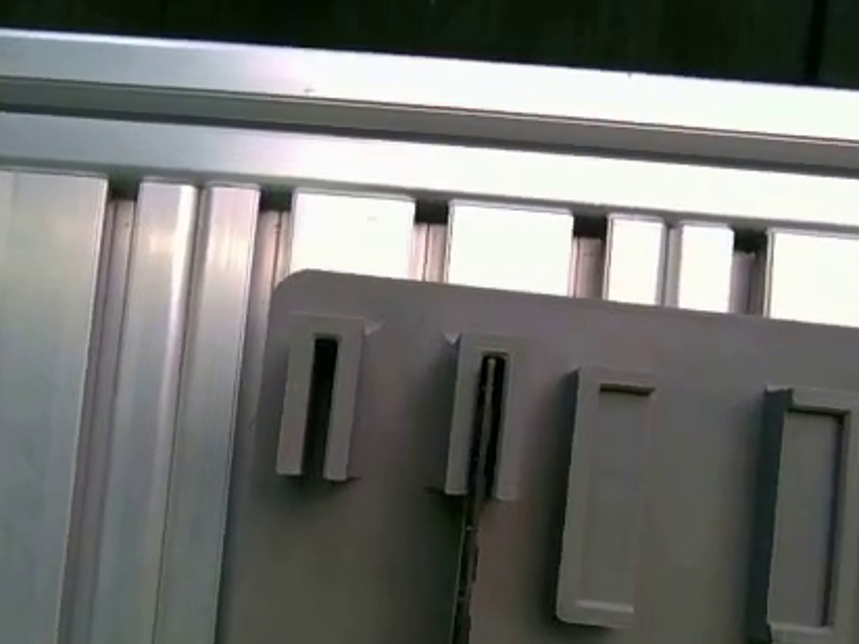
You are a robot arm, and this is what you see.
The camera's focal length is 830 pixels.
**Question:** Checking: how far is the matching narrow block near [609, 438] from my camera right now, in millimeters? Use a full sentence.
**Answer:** The estimated depth of the matching narrow block near [609, 438] from the camera is 188 mm.

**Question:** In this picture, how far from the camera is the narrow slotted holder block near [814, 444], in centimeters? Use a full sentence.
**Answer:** From the viewpoint of this photo, the narrow slotted holder block near [814, 444] is 18.4 cm away.

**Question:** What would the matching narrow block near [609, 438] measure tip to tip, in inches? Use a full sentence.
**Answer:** The longest side of the matching narrow block near [609, 438] is approximately 2.3 in.

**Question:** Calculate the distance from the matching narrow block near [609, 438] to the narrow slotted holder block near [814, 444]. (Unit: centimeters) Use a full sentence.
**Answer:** The straight-line distance between the matching narrow block near [609, 438] and the narrow slotted holder block near [814, 444] is 4.5 cm.

